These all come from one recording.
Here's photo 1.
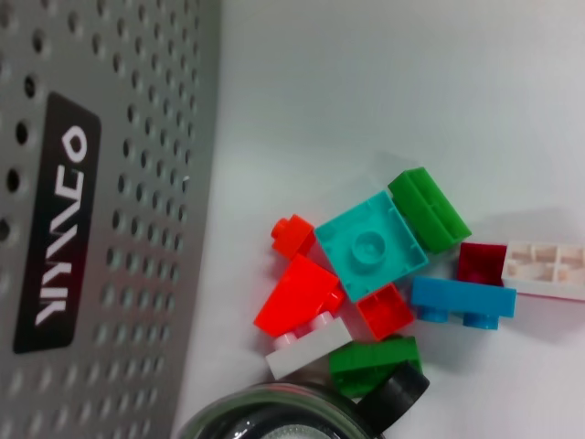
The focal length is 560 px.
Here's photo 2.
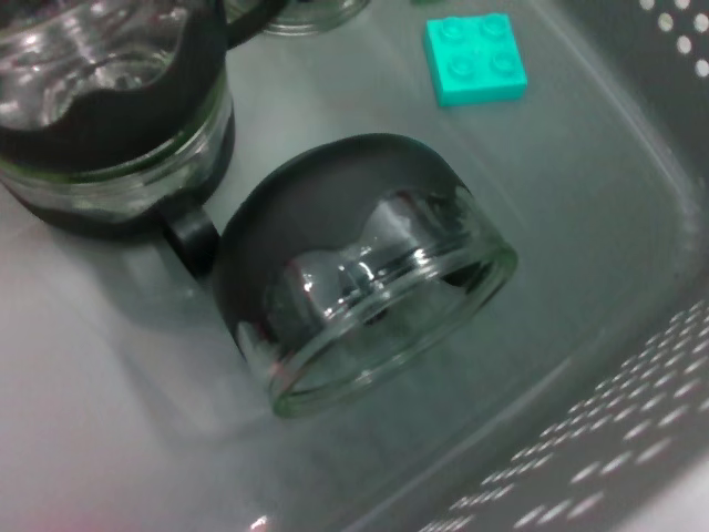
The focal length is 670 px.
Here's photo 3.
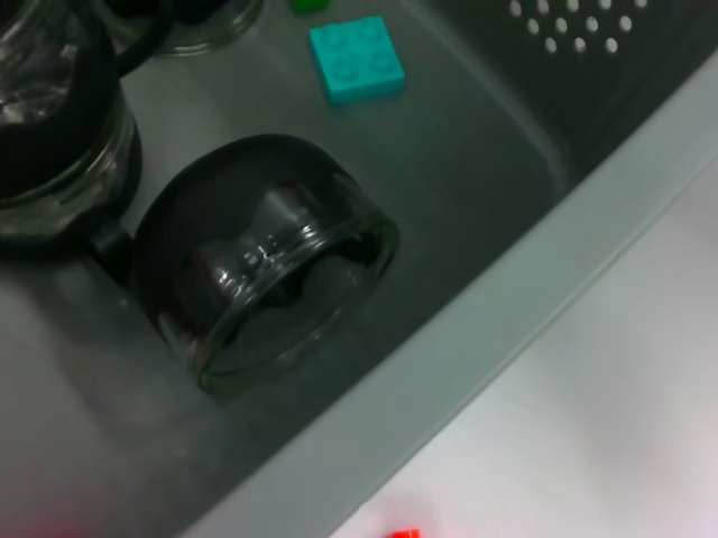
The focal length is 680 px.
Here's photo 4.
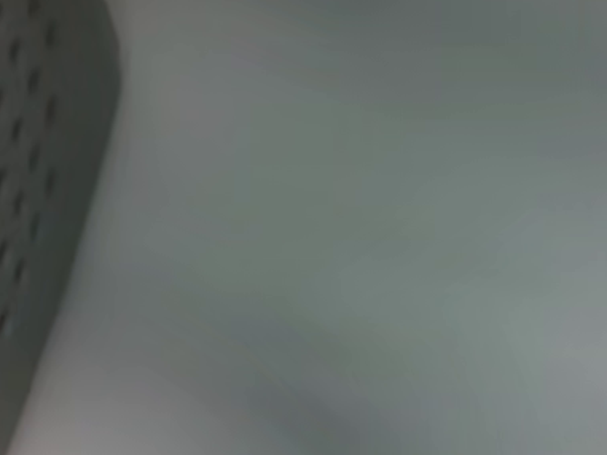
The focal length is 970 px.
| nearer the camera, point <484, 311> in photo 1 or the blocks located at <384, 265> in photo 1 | Point <484, 311> in photo 1 |
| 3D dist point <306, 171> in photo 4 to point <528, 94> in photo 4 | 6 cm |
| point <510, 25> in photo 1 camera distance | 22 cm |
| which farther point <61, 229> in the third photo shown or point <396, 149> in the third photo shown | Point <396, 149> in the third photo shown |
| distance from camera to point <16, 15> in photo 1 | 11 cm |
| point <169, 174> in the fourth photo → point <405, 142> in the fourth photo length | 6 cm |
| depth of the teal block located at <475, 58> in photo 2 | 24 cm |
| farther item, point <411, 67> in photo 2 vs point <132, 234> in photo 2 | Point <411, 67> in photo 2 |
